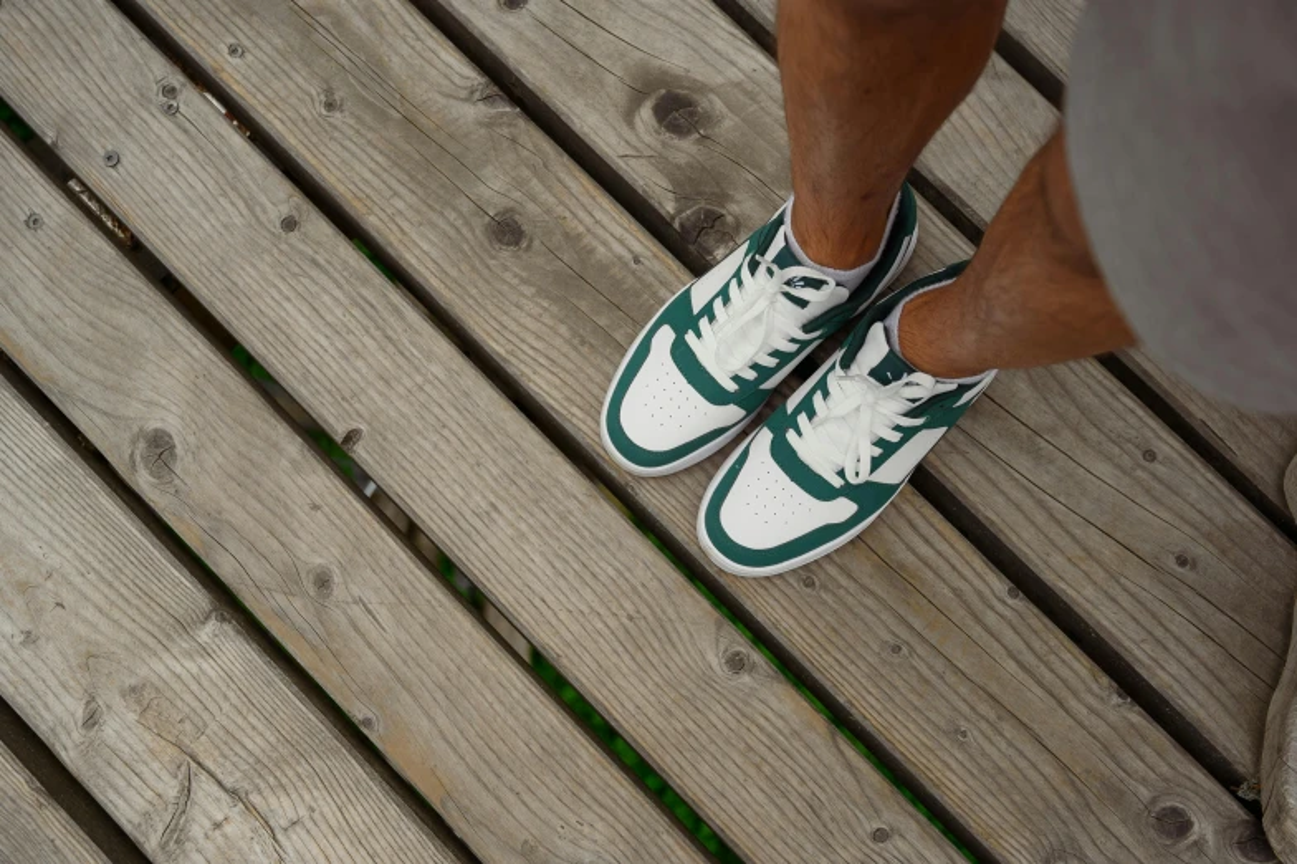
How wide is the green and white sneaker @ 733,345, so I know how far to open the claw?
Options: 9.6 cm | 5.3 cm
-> 9.6 cm
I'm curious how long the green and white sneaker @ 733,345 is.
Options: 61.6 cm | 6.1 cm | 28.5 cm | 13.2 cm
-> 28.5 cm
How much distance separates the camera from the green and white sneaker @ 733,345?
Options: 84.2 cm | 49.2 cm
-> 84.2 cm
